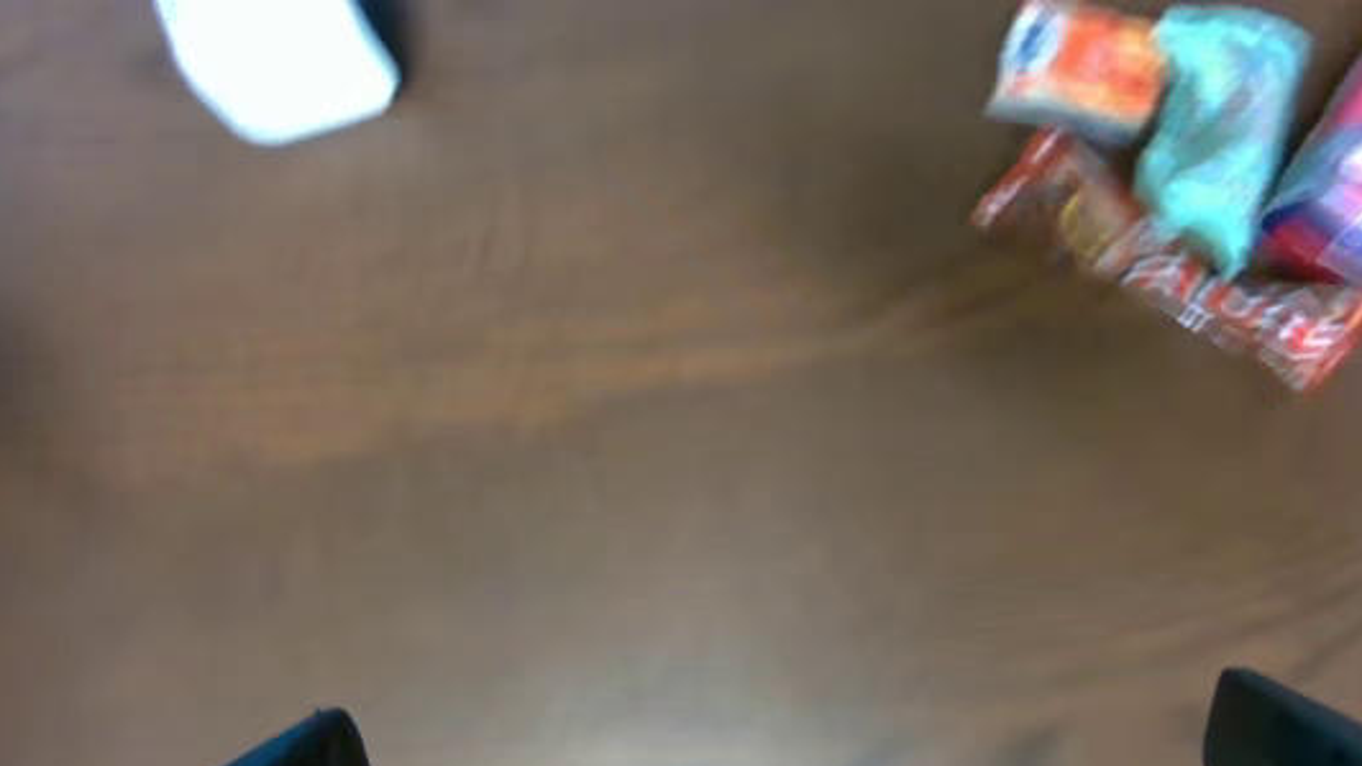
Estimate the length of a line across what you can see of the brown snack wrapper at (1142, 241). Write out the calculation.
True size ≈ 16.6 cm
Endpoints: (1010, 175), (1354, 347)
Apparent size = √((1354 − 1010)² + (347 − 175)²) = 385 px
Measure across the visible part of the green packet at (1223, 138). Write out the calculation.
True size ≈ 5.6 cm
Endpoints: (1157, 121), (1281, 153)
Apparent size = √((1281 − 1157)² + (153 − 121)²) = 128 px
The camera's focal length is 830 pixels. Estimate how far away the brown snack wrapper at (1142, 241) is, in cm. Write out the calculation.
Distance = focal length × true size ÷ apparent size = 830 × 16.6 ÷ 385 = 35.8 cm
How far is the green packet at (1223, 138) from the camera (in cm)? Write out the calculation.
Distance = focal length × true size ÷ apparent size = 830 × 5.6 ÷ 128 = 36.3 cm
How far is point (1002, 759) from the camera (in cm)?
36.3
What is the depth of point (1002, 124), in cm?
42.0
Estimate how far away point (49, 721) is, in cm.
41.0
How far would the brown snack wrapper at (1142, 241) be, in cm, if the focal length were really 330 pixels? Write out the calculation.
Distance = focal length × true size ÷ apparent size = 330 × 16.6 ÷ 385 = 14.2 cm
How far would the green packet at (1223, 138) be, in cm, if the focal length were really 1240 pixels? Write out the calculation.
Distance = focal length × true size ÷ apparent size = 1240 × 5.6 ÷ 128 = 54.2 cm
